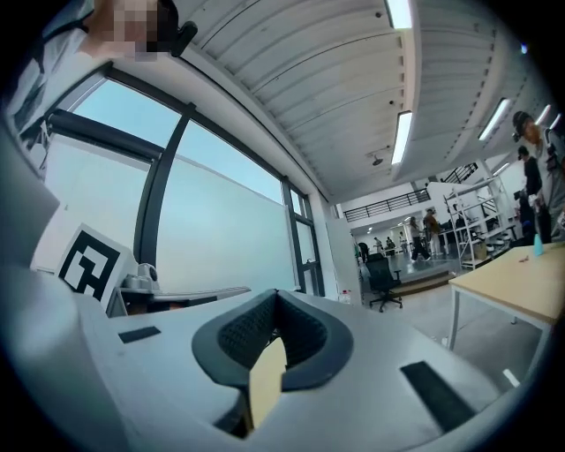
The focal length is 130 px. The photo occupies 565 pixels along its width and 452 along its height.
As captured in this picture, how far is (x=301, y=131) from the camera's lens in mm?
1636

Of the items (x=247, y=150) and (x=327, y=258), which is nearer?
(x=247, y=150)

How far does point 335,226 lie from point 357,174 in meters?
1.440

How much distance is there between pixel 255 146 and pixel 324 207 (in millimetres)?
2045

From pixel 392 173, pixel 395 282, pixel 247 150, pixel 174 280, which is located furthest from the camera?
pixel 392 173

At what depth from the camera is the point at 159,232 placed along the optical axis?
635mm

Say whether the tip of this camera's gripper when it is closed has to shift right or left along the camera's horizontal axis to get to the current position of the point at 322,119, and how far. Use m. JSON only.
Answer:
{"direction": "right", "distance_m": 0.580}

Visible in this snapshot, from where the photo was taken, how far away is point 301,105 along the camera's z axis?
1260 millimetres

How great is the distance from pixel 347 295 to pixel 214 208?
2.326 metres

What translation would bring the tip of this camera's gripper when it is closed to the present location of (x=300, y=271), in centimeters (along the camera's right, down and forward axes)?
(30.1, 59.2, 167.9)

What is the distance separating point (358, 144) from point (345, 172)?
33.06 inches

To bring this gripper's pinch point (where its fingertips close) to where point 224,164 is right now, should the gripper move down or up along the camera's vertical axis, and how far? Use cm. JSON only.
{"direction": "up", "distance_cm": 68.0}

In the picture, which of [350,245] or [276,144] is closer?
[276,144]

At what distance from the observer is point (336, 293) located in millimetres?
2165

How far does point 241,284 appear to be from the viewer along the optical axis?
3.458 ft

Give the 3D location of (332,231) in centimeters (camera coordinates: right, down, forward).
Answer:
(103.7, 12.9, 250.6)

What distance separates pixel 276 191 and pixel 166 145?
1.551m

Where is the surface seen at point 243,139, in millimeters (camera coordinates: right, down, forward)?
(-439, -1046, 1424)

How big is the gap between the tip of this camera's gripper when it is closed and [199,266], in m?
0.909

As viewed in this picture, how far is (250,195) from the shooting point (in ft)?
4.765

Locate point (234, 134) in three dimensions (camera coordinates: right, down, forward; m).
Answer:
(-0.530, -1.067, 1.349)

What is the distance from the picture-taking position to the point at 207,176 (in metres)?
1.033

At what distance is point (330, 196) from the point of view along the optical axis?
3.701 m

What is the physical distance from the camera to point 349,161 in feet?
7.543

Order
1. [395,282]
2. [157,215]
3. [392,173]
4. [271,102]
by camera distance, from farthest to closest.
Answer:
[392,173] → [395,282] → [271,102] → [157,215]

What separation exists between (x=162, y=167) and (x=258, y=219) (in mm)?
1011

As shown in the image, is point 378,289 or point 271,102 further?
point 378,289
